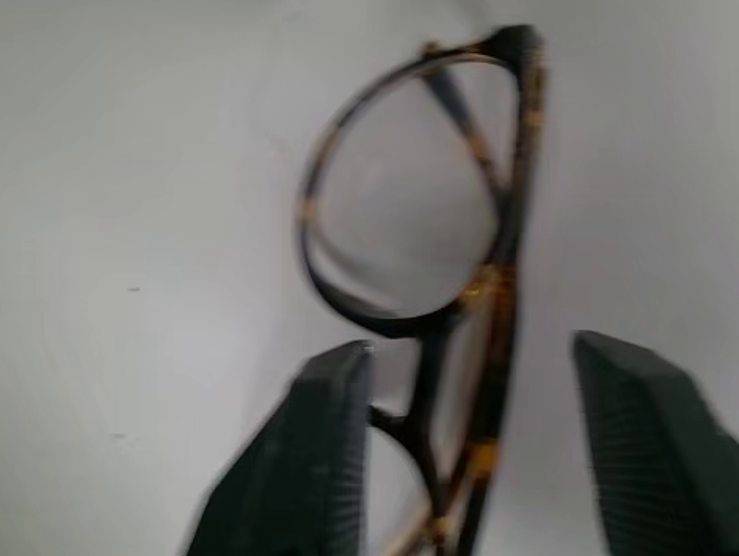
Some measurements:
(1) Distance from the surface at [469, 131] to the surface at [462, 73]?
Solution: About 0.012 meters
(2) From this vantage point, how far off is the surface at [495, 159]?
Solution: About 0.122 meters
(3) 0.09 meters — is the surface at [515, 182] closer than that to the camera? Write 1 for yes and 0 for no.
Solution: 0
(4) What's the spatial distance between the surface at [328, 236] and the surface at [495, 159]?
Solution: About 0.036 meters
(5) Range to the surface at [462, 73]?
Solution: About 0.124 meters
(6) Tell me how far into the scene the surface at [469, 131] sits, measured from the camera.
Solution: About 0.123 meters
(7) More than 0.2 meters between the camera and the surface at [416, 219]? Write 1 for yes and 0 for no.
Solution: 0
